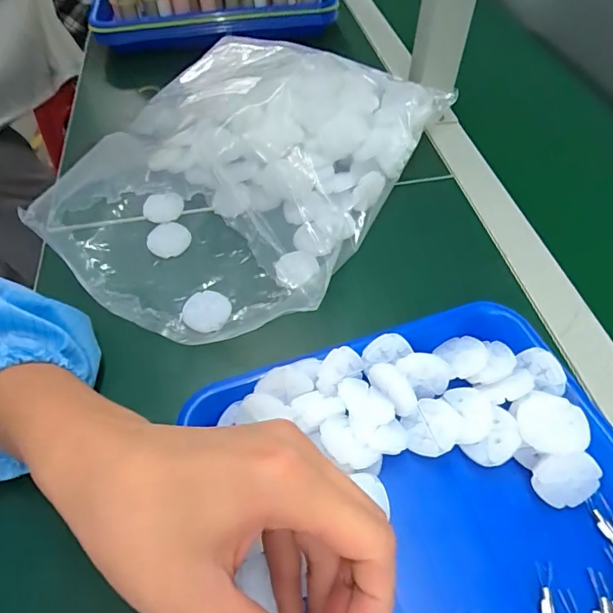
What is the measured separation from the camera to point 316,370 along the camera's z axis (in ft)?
0.97

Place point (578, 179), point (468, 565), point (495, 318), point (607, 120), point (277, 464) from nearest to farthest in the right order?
1. point (277, 464)
2. point (468, 565)
3. point (495, 318)
4. point (607, 120)
5. point (578, 179)

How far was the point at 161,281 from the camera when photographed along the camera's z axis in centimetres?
39.1

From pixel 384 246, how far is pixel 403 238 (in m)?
0.02

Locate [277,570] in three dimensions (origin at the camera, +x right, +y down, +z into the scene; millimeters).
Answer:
(-13, 118, 210)

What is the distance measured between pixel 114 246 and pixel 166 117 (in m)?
0.14

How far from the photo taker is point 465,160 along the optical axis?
57.4 centimetres

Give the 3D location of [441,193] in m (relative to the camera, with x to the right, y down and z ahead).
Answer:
(0.136, -0.115, 0.473)

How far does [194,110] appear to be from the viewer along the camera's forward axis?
0.44 metres

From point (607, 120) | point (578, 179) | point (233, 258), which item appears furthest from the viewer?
point (578, 179)

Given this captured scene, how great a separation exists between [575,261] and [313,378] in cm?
53.5

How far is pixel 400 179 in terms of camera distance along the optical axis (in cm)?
45.8

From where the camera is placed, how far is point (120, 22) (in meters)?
0.61

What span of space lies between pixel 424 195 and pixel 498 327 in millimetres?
192

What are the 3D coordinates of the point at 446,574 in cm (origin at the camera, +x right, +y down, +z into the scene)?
(7.4, 14.3, 25.5)

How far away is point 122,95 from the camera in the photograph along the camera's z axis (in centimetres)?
64.4

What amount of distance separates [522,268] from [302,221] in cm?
42.9

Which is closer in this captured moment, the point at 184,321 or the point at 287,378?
the point at 287,378

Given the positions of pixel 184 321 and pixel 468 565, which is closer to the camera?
pixel 468 565

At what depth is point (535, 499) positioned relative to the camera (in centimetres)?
27.5

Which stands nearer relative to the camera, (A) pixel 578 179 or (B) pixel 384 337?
(B) pixel 384 337

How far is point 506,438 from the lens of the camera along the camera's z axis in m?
0.28

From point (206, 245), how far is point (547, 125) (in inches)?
16.08
